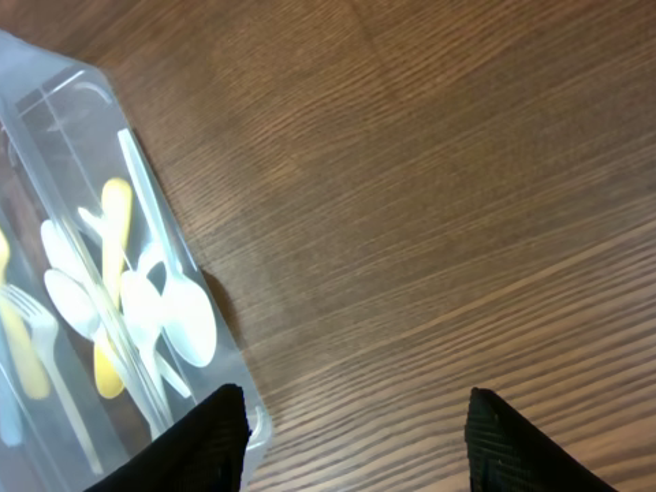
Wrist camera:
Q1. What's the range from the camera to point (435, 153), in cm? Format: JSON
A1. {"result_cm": 25.6}

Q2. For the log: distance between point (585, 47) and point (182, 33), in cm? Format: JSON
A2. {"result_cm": 24.0}

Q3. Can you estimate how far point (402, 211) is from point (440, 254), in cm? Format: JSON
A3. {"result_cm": 3.5}

